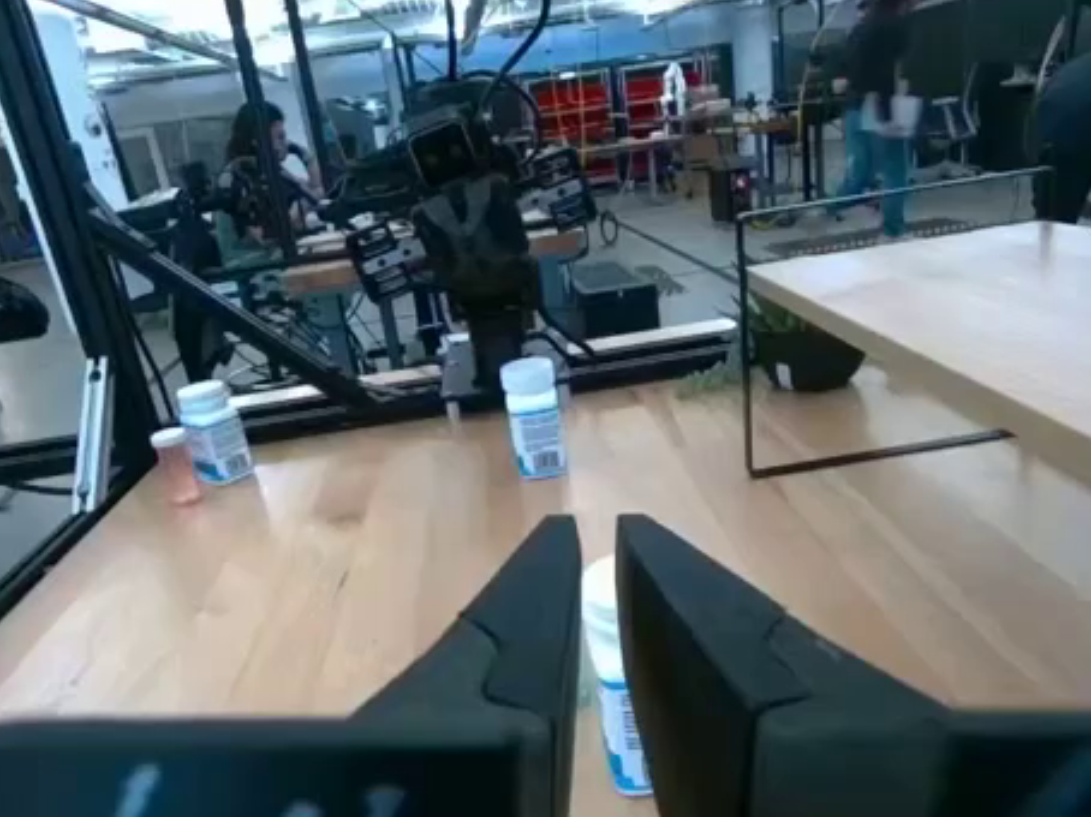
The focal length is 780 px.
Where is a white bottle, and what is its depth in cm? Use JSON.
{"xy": [529, 371], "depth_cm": 56.5}
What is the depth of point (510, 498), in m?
0.540
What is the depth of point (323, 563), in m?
0.491
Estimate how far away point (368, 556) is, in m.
0.493
